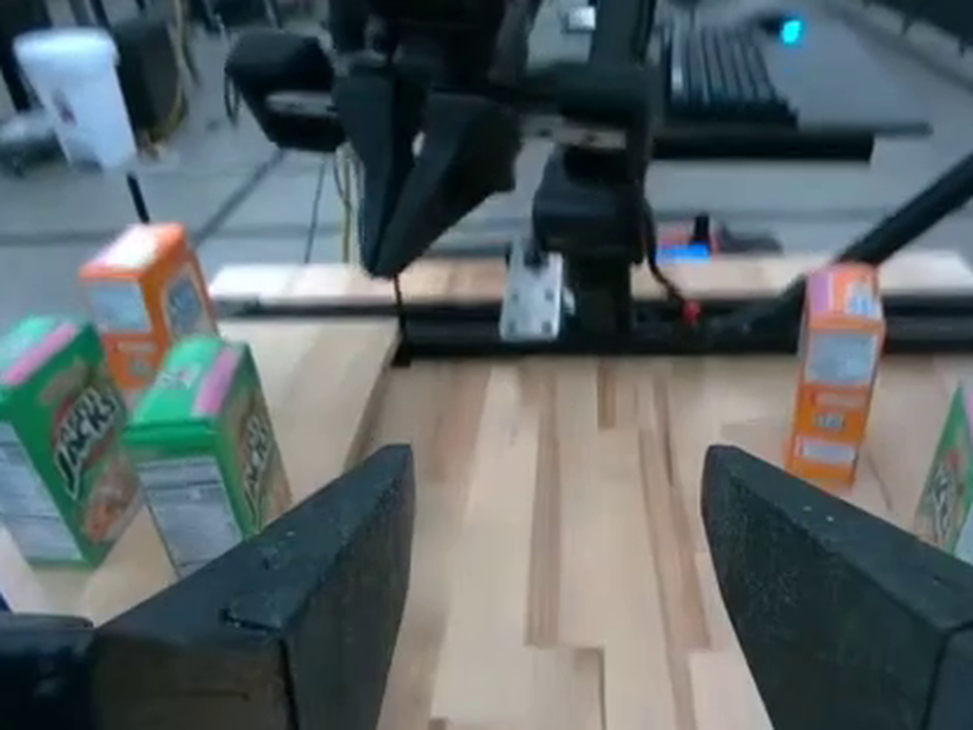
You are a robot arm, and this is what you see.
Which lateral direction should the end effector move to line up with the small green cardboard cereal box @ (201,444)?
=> left
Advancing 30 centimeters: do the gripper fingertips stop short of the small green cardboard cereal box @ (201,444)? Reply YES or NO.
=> NO
